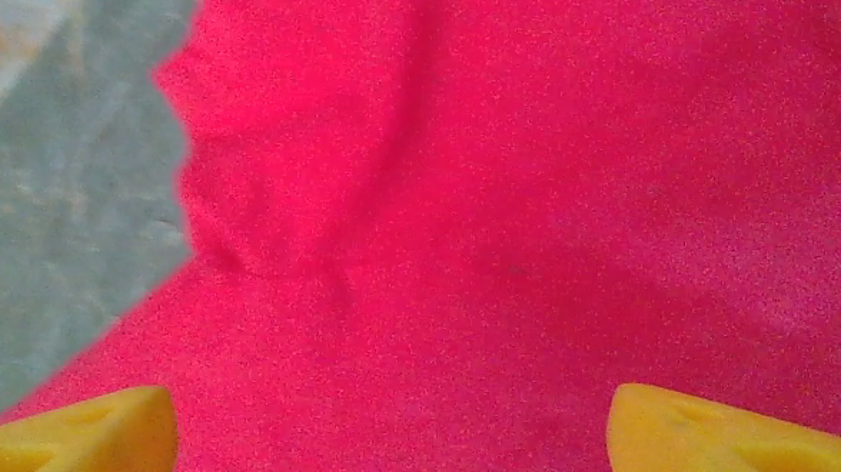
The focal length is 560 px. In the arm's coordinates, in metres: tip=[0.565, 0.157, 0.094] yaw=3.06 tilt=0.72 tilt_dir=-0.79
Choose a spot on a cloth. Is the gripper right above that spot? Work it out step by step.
Cloth: pixel (508, 112)
Going straight down, the gripper lands at: (533, 330)
Offset right in the image: about -0.006 m
Offset up in the image: about 0.059 m
Image right, in the arm's axes = (cos(yaw), sin(yaw)) = (cos(3.06), sin(3.06)) = (-0.997, 0.082)
Image up, in the arm's axes = (-sin(yaw), cos(yaw)) = (-0.082, -0.997)
Move = offset right * image right + offset up * image up = -0.006 * (-0.997, 0.082) + 0.059 * (-0.082, -0.997) = (0.001, -0.059) m
Target = tip + move = (0.565, 0.157) + (0.001, -0.059) = (0.566, 0.098) m
Length of the move = sqrt(0.001^2 + (-0.059)^2) = 0.059 m
Lined up (within 0.02 m)? 0.059 >= 0.02, so no
